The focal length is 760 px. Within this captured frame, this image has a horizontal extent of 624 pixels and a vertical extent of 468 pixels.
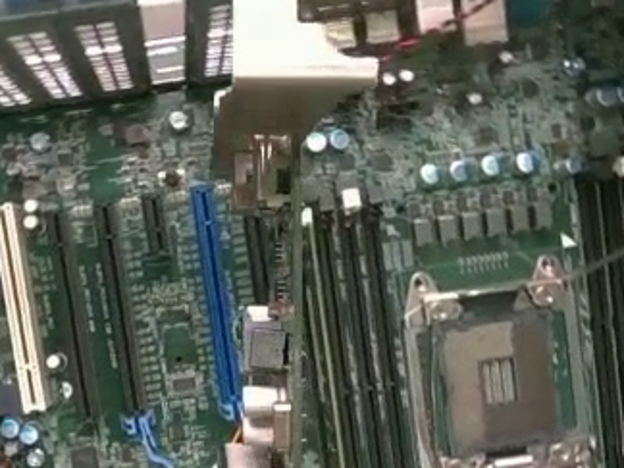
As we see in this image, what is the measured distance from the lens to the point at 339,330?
12.74 inches

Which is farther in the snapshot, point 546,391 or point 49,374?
point 546,391

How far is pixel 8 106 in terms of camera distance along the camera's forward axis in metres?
0.30

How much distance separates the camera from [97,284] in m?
0.31

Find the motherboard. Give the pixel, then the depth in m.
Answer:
[116,357], 0.306 m

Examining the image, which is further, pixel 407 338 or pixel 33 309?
pixel 407 338

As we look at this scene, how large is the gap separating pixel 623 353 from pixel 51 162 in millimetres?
257

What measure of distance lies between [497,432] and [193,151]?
0.18 m

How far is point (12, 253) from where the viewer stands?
0.29 metres

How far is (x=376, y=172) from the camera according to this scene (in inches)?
13.08

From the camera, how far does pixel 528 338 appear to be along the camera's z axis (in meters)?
0.34

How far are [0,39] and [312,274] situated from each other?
155mm

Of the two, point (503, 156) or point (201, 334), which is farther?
point (503, 156)

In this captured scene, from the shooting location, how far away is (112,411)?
1.011 ft

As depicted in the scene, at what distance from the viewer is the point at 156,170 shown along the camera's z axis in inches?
12.51

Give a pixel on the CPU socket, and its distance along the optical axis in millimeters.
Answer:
(505,378), 336 millimeters

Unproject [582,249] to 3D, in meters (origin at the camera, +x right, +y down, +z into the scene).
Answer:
(0.115, 0.008, 0.345)

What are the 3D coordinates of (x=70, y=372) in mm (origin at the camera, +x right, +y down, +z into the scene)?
(-101, 58, 306)

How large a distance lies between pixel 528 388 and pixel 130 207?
0.616ft
